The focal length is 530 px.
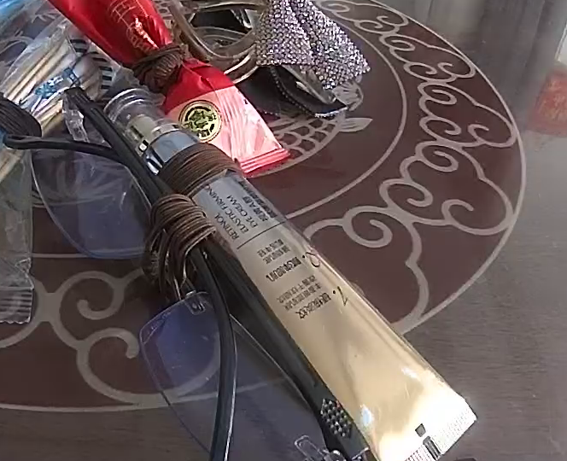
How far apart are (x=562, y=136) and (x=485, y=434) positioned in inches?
7.12

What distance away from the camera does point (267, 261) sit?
0.361ft

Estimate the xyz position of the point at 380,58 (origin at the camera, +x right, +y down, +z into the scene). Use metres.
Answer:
(0.053, -0.092, 0.267)

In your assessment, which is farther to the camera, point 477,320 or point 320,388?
point 477,320

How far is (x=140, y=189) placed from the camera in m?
0.127

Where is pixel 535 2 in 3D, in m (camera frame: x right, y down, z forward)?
(0.237, -0.217, 0.417)

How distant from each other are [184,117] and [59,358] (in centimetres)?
7.3

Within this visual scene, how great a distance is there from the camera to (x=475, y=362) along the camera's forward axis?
143 millimetres

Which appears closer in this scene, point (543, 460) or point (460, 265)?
point (543, 460)

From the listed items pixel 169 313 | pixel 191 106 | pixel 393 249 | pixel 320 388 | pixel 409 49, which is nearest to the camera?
pixel 320 388

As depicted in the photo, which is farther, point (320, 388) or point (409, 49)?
point (409, 49)

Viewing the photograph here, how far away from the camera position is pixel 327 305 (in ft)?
0.353

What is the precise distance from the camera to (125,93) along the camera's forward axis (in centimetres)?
14.6

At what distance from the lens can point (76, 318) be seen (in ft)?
0.402

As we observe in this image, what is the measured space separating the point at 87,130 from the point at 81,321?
0.054 metres

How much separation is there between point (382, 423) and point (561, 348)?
89 millimetres

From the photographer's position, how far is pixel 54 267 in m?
0.132

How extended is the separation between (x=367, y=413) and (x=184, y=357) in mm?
44

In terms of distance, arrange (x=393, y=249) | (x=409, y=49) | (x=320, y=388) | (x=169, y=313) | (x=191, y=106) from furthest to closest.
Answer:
(x=409, y=49), (x=393, y=249), (x=191, y=106), (x=169, y=313), (x=320, y=388)

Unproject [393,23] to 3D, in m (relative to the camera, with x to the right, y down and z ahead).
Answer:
(0.070, -0.129, 0.306)

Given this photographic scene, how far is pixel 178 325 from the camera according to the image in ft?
0.389

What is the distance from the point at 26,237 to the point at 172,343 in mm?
49

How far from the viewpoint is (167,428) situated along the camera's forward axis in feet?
0.350
